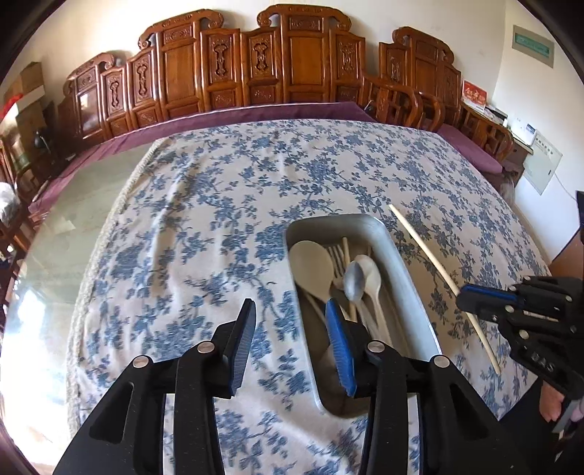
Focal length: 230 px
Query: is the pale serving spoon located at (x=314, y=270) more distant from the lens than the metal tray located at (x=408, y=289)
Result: yes
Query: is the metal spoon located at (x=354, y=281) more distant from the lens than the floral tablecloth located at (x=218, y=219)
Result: no
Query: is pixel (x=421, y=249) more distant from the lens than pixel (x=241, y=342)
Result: yes
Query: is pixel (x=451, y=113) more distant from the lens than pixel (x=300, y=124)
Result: yes
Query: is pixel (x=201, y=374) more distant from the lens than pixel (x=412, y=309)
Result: no
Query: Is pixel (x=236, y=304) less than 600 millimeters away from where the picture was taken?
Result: yes
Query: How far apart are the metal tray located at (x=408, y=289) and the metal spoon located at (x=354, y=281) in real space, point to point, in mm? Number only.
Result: 60
